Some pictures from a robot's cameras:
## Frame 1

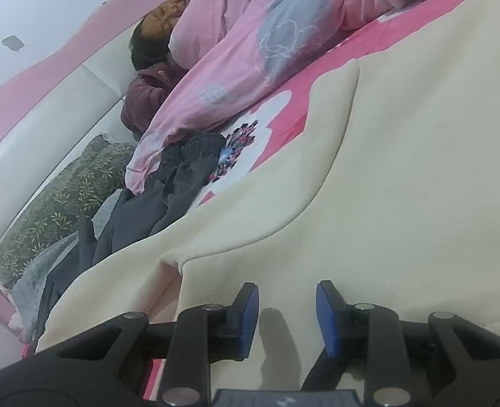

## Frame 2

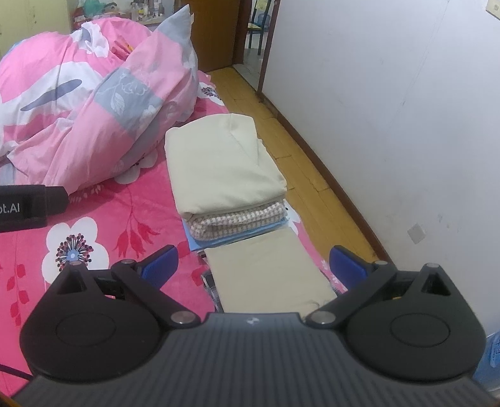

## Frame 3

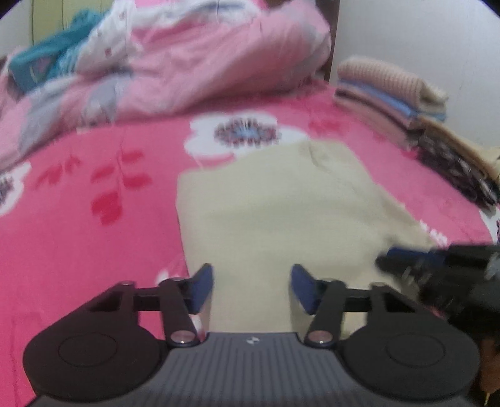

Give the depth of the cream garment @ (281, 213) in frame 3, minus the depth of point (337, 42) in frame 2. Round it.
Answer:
-82 cm
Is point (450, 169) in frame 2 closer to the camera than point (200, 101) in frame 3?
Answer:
no
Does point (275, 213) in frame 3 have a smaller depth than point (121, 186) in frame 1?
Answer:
yes
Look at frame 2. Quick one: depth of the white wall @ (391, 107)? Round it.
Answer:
about 90 cm
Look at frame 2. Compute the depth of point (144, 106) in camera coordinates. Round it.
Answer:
about 56 cm
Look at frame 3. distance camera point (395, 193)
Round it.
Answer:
about 31 cm
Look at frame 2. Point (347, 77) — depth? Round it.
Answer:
about 107 cm
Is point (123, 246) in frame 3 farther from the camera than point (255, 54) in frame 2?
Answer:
no
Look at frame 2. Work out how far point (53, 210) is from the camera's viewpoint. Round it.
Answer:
about 11 cm
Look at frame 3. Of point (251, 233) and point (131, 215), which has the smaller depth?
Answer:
point (251, 233)
